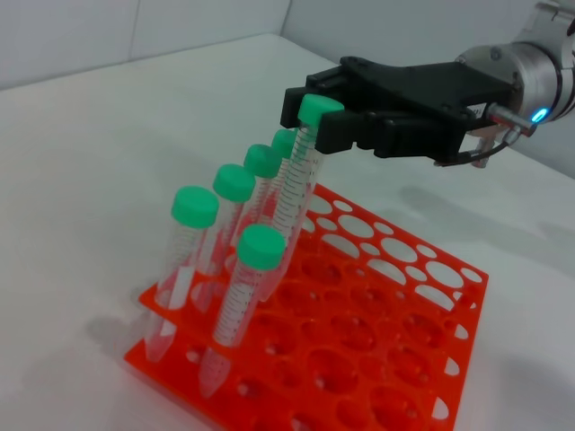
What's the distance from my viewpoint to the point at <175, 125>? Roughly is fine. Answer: 56 centimetres
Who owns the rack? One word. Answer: Unknown
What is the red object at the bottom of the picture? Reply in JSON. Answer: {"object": "tube rack"}
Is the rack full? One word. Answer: No
